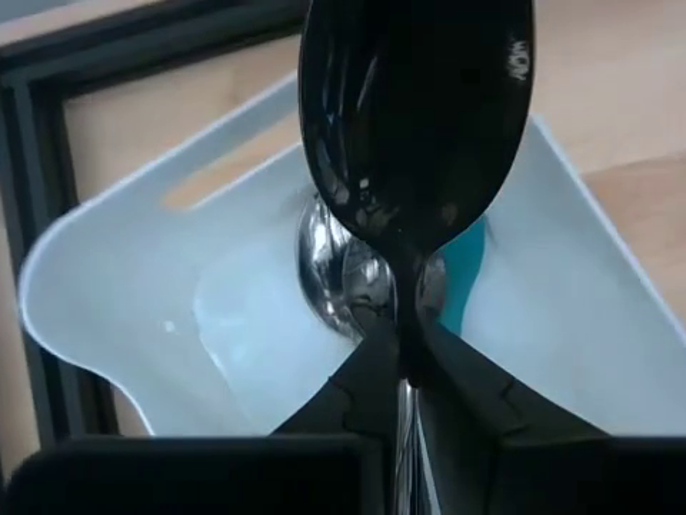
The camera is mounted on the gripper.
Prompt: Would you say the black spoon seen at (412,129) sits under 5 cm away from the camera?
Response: no

